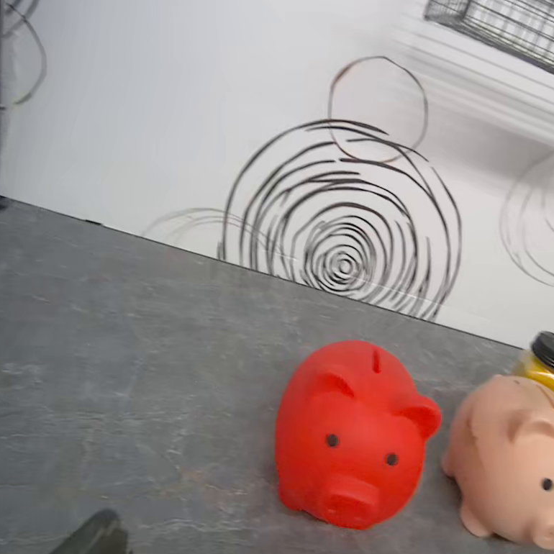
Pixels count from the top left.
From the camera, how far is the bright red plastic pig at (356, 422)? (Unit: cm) The depth is 28.8 cm.
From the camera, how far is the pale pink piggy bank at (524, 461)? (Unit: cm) The depth is 32.6 cm.
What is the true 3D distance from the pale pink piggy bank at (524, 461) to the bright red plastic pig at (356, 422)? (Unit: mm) 126 mm
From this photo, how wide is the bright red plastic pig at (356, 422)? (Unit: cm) Approximately 9.5 cm.
